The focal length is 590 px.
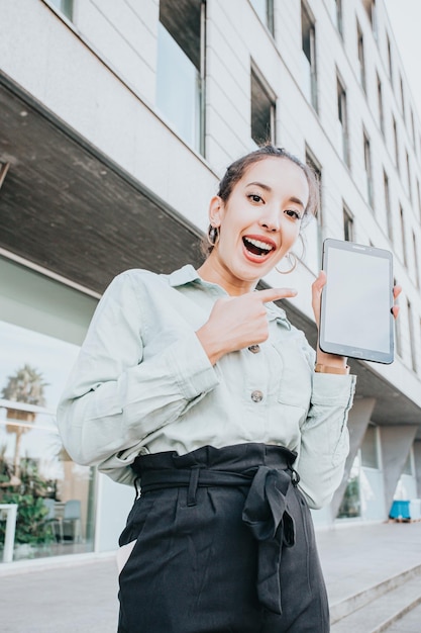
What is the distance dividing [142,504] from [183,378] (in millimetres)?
268

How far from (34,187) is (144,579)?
4.80 metres

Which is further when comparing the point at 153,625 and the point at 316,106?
the point at 316,106

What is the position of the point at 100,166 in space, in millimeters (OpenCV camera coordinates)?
(-935, -1274, 5035)

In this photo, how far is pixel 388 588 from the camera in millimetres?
6625

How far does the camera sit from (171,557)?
1062 mm

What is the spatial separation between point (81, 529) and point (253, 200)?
7.03 meters

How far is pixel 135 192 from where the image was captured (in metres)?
5.49

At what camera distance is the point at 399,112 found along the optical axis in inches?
853

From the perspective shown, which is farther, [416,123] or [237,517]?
[416,123]

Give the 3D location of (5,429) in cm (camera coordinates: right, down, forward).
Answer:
(-233, 128, 674)

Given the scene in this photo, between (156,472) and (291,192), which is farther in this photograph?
(291,192)

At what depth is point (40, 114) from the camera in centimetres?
434

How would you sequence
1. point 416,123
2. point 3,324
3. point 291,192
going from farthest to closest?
point 416,123 > point 3,324 > point 291,192

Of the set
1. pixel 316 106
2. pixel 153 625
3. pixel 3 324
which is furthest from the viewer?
pixel 316 106

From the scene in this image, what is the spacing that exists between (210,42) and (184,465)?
24.2 feet

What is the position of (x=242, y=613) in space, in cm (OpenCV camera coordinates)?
(6, 53, 105)

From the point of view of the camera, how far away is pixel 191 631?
1.01 m

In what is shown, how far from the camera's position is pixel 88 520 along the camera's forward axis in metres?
7.67

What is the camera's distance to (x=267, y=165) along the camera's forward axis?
1.46 meters

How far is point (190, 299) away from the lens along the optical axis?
1369mm

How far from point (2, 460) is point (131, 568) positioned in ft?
20.0

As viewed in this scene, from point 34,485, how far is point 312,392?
249 inches
